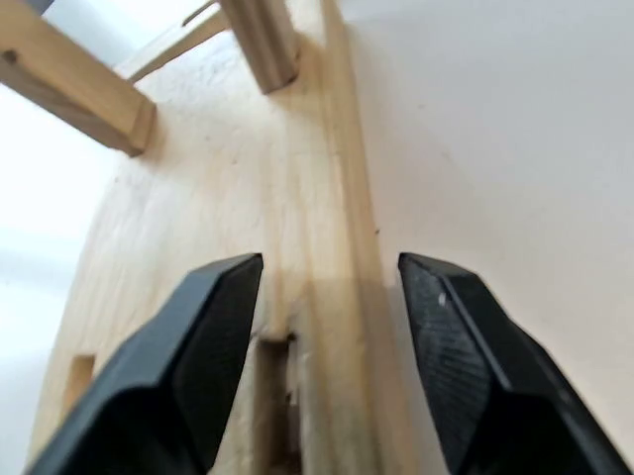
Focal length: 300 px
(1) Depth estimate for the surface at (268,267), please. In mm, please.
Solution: Somewhere near 106mm.
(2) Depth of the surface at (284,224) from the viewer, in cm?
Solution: Around 10.9cm.
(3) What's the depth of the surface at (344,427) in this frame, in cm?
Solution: Roughly 7.9cm.
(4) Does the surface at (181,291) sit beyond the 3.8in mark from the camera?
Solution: No
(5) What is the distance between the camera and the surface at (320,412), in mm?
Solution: About 82mm from the camera.
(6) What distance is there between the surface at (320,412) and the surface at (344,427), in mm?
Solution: approx 7mm
